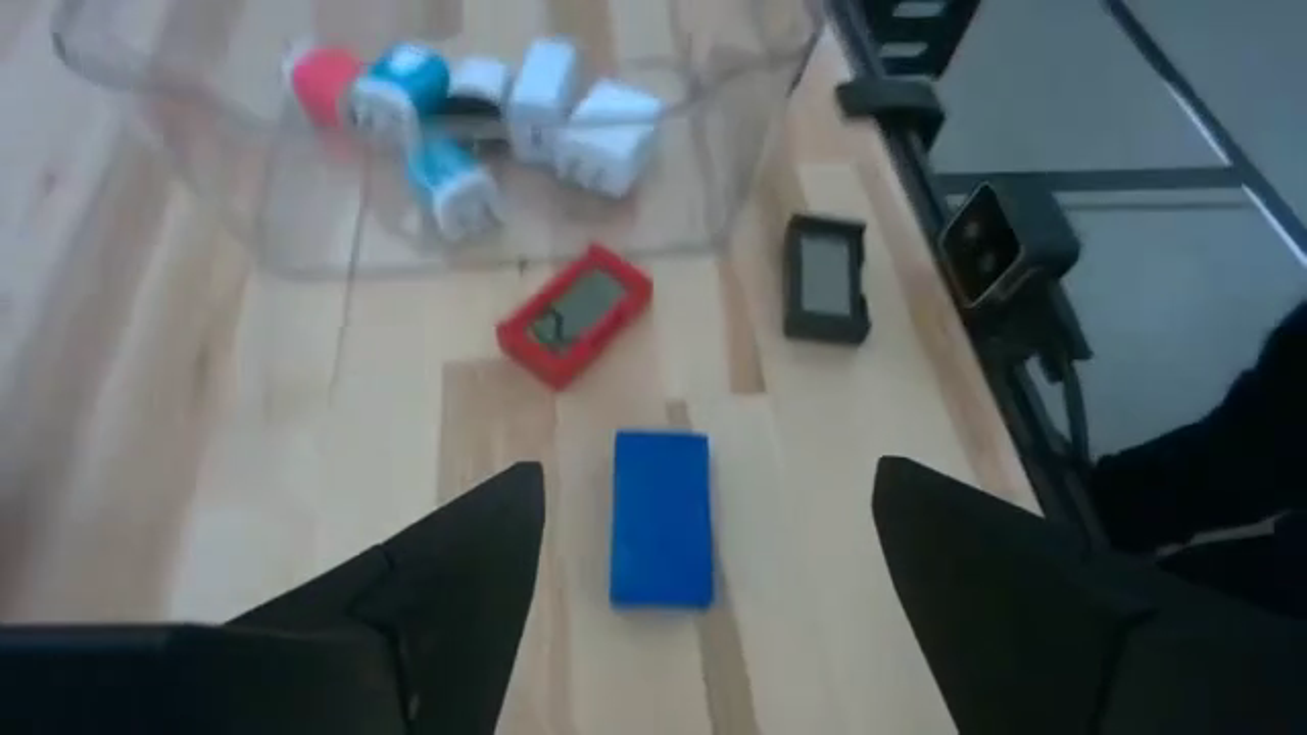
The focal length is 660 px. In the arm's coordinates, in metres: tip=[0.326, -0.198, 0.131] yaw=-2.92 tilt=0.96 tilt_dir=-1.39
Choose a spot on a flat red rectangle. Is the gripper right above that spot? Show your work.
Flat red rectangle: at (576, 317)
Going straight down, the gripper lands at: (663, 668)
Error right in the picture ~ -0.039 m
Error up in the picture ~ 0.139 m
Picture right, in the arm's axes = (cos(yaw), sin(yaw)) = (cos(-2.92), sin(-2.92)) = (-0.976, -0.220)
Picture up, in the arm's axes = (-sin(yaw), cos(yaw)) = (0.220, -0.976)
Move = error right * picture right + error up * picture up = -0.039 * (-0.976, -0.220) + 0.139 * (0.220, -0.976) = (0.069, -0.127) m
New position = tip + move = (0.326, -0.198) + (0.069, -0.127) = (0.395, -0.325) m
Distance to move = sqrt(0.069**2 + (-0.127)**2) = 0.145 m
Lined up (within 0.02 m)? 0.145 >= 0.02, so no
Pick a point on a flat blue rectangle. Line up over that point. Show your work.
Flat blue rectangle: at (662, 517)
Going straight down, the gripper lands at: (663, 668)
Error right in the picture ~ -0.001 m
Error up in the picture ~ 0.048 m
Picture right, in the arm's axes = (cos(yaw), sin(yaw)) = (cos(-2.92), sin(-2.92)) = (-0.976, -0.220)
Picture up, in the arm's axes = (-sin(yaw), cos(yaw)) = (0.220, -0.976)
Move = error right * picture right + error up * picture up = -0.001 * (-0.976, -0.220) + 0.048 * (0.220, -0.976) = (0.012, -0.047) m
New position = tip + move = (0.326, -0.198) + (0.012, -0.047) = (0.338, -0.245) m
Distance to move = sqrt(0.012**2 + (-0.047)**2) = 0.049 m
Lined up to begin with (within 0.02 m)? 0.049 >= 0.02, so no
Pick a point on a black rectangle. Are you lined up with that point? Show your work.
Black rectangle: at (830, 276)
Going straight down, the gripper lands at: (663, 668)
Error right in the picture ~ 0.077 m
Error up in the picture ~ 0.169 m
Picture right, in the arm's axes = (cos(yaw), sin(yaw)) = (cos(-2.92), sin(-2.92)) = (-0.976, -0.220)
Picture up, in the arm's axes = (-sin(yaw), cos(yaw)) = (0.220, -0.976)
Move = error right * picture right + error up * picture up = 0.077 * (-0.976, -0.220) + 0.169 * (0.220, -0.976) = (-0.038, -0.182) m
New position = tip + move = (0.326, -0.198) + (-0.038, -0.182) = (0.288, -0.380) m
Distance to move = sqrt((-0.038)**2 + (-0.182)**2) = 0.186 m
Lined up (within 0.02 m)? 0.186 >= 0.02, so no
